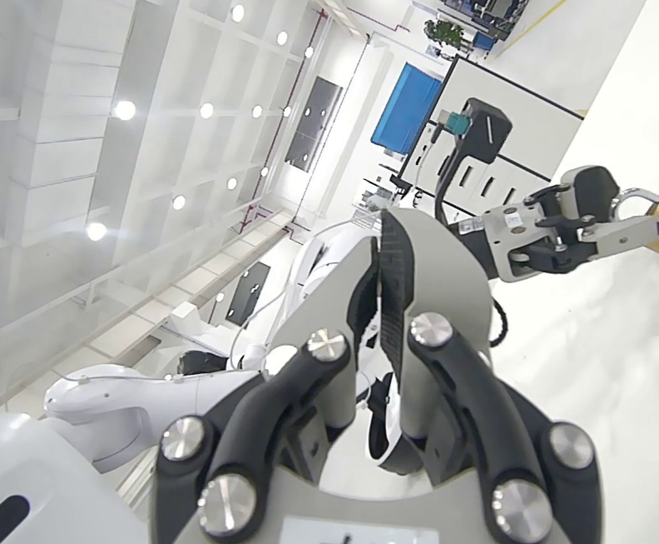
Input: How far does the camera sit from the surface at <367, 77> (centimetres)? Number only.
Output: 589.0
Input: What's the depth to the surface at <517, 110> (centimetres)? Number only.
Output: 198.2
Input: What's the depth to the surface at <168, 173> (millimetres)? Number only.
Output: 4760
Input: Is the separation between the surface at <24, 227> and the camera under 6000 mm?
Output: yes
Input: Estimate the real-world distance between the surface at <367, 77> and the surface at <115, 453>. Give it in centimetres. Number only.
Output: 633.0
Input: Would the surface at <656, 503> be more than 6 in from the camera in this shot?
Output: yes
